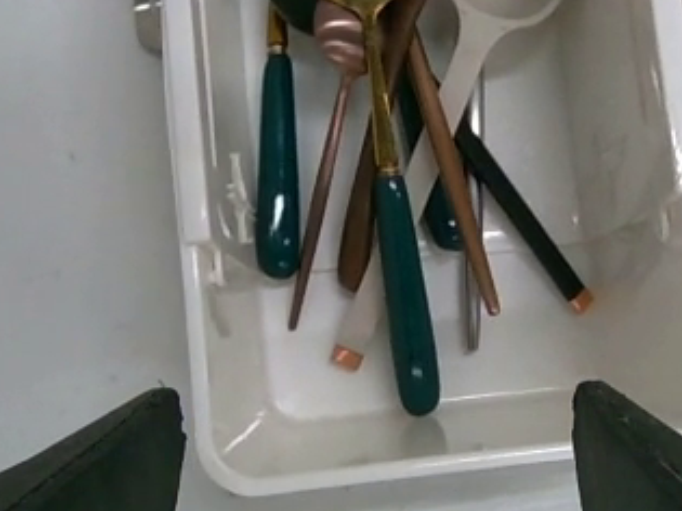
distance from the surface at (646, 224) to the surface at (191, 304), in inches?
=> 5.4 in
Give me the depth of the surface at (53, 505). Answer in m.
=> 0.097 m
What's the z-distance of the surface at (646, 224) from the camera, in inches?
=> 10.1 in
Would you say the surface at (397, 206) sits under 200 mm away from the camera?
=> no
